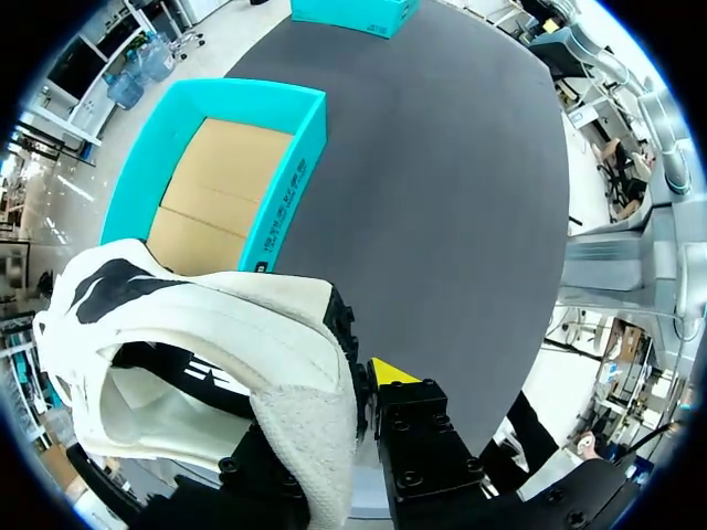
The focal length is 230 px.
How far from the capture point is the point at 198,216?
1.154ft

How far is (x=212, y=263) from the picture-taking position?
1.172 ft

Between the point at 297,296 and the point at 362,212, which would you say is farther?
the point at 362,212

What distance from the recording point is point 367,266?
388mm

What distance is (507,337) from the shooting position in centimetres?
42.4

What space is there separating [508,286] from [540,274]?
125mm

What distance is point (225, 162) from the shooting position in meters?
0.355

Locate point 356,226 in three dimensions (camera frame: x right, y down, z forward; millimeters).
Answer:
(7, -72, 385)

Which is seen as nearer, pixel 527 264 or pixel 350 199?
pixel 350 199

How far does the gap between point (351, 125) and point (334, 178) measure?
11.9 centimetres

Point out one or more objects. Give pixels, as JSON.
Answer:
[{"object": "shoe", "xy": [211, 320]}]

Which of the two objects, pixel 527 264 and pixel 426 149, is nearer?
pixel 426 149

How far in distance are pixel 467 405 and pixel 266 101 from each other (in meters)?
0.702

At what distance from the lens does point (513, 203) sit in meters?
0.418

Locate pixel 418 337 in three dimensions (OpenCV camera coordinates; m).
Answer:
(0.120, 0.121, 0.400)

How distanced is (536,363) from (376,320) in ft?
5.507

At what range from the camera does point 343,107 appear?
377 millimetres

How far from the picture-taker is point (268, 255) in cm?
31.8
